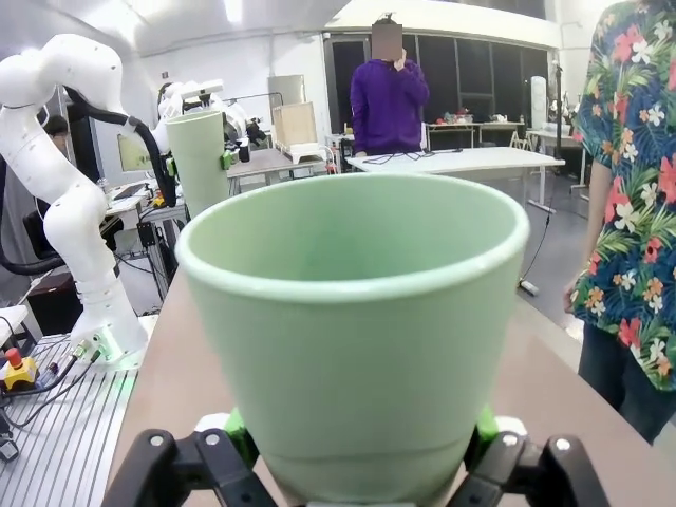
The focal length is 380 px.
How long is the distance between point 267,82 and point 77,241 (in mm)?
5351

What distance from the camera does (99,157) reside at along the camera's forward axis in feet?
16.51

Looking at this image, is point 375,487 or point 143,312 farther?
point 143,312

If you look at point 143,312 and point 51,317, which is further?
point 143,312

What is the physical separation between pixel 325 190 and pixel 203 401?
442 mm

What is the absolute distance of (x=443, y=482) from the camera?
92 mm

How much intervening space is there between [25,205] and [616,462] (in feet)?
16.09

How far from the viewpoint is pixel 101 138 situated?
4903mm

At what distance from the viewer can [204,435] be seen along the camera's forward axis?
0.09 metres

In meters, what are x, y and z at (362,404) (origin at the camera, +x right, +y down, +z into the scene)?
(0.004, 0.025, 0.066)

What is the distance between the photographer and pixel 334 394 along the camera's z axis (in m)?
0.07

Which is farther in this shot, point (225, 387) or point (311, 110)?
point (311, 110)

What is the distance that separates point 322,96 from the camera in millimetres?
5532

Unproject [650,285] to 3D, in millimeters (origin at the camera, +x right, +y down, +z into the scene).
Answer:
(513, 32, 472)

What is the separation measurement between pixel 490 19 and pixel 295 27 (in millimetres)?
3263

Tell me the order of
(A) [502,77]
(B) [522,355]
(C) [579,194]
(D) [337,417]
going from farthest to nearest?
(A) [502,77] → (C) [579,194] → (B) [522,355] → (D) [337,417]

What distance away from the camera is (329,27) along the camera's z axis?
5020mm

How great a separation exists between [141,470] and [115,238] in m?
2.85

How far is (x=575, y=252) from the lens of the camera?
111.30 inches

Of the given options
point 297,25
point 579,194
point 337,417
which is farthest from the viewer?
point 297,25

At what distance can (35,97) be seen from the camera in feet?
1.68

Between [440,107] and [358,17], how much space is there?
1944 mm

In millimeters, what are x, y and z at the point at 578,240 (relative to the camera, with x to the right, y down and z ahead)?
(2247, -242, 3049)
